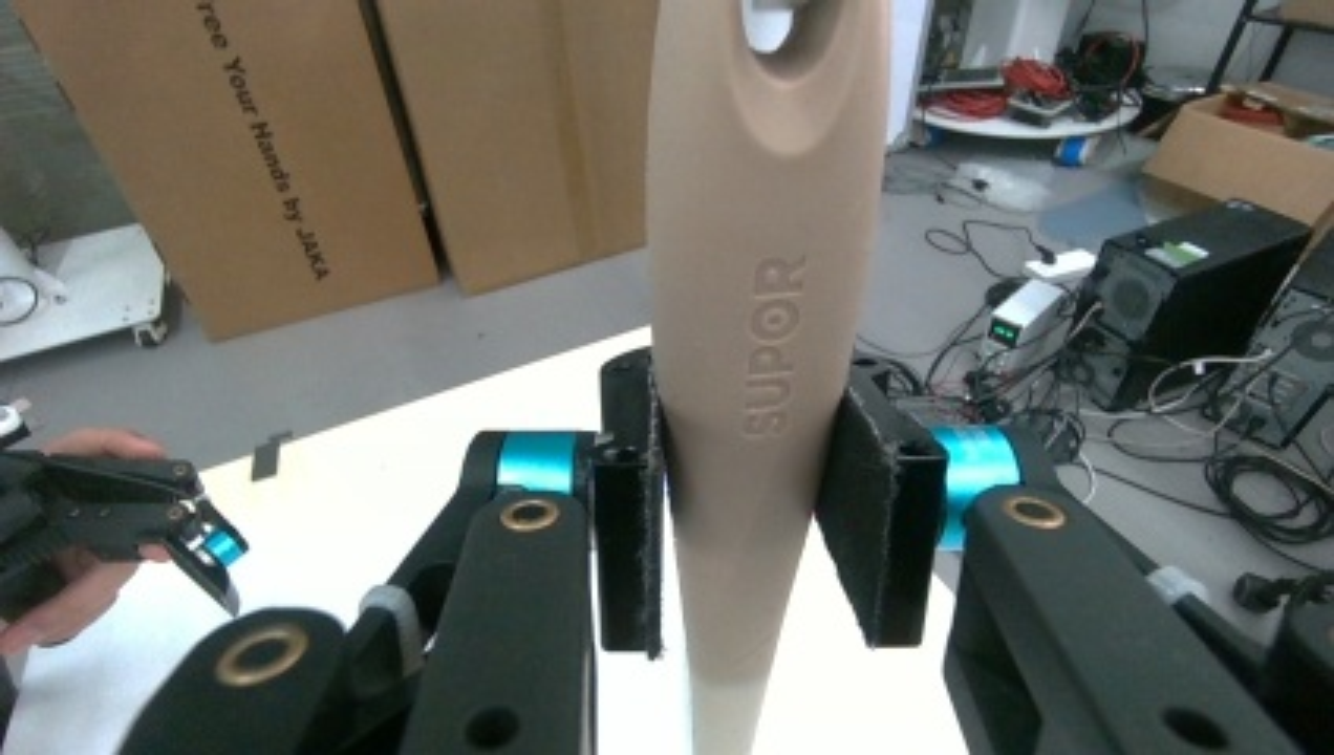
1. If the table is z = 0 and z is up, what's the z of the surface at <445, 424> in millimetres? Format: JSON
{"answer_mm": 0}
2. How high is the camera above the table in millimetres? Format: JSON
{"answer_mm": 420}
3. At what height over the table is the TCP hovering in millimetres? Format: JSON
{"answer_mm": 343}
